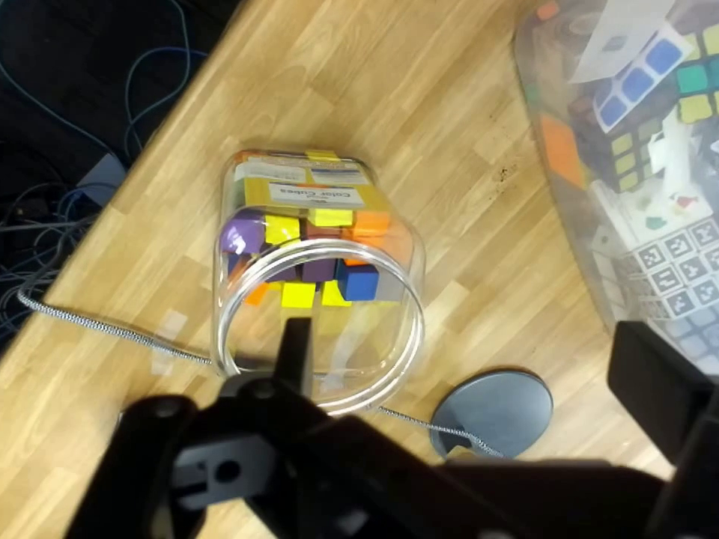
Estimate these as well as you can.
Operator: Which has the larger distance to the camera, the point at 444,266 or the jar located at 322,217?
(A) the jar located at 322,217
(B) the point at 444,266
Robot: (B)
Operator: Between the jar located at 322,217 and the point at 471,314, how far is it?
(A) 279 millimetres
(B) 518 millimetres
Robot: (A)
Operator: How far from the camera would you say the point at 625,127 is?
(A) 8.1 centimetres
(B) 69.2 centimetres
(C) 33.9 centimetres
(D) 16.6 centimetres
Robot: (C)
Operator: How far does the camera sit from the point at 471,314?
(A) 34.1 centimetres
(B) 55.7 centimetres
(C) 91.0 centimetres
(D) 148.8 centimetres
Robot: (B)
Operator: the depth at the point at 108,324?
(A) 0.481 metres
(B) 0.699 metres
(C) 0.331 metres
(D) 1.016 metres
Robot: (A)
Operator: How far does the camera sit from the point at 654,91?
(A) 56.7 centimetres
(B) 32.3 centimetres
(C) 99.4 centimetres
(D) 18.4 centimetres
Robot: (B)
